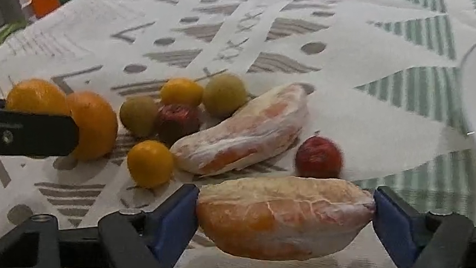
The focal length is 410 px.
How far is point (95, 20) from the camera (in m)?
0.396
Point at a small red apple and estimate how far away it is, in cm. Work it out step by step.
Pixel: (317, 159)
Edge pixels: (295, 156), (342, 156)
Size in pixels = 342 − 295 = 47 px
Physical size ≈ 2.3 cm
Depth = focal length × physical size ÷ size in pixels = 410 × 2.3 ÷ 47 = 20.1 cm
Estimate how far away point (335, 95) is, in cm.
26.1
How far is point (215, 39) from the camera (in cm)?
32.9
